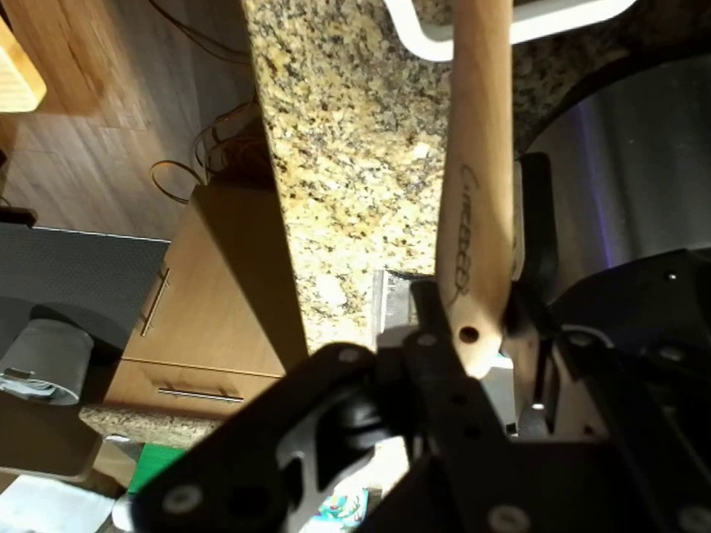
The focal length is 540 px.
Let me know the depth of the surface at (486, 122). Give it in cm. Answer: 16.3
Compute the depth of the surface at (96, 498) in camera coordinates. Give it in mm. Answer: 3679
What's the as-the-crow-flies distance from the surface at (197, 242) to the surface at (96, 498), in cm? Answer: 290.5
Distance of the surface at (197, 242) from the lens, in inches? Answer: 63.4
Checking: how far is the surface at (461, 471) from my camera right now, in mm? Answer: 78
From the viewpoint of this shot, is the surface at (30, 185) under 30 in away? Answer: No
